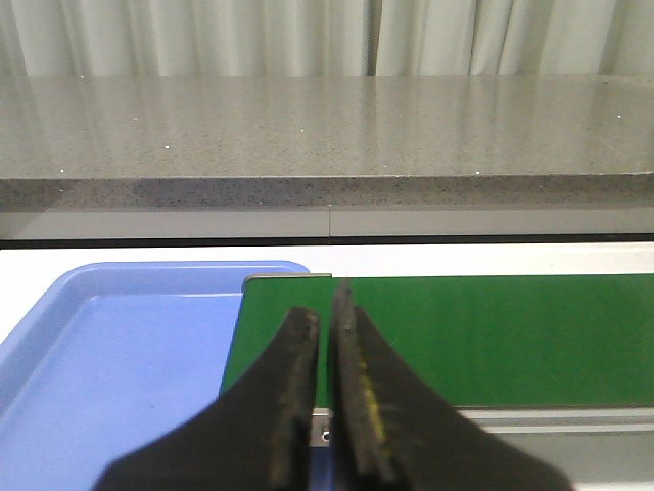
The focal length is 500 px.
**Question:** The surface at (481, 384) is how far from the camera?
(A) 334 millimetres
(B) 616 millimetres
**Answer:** A

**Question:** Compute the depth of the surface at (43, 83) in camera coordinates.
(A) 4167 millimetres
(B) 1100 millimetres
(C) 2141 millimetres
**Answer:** B

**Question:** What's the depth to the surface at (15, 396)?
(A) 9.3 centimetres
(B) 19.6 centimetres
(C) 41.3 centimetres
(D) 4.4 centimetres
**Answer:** C

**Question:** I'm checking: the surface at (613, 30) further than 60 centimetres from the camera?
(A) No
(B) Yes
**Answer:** B

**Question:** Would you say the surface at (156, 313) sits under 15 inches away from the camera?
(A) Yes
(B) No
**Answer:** B

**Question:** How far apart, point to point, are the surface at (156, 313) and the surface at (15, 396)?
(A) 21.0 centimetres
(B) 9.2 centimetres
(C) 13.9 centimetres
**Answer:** C

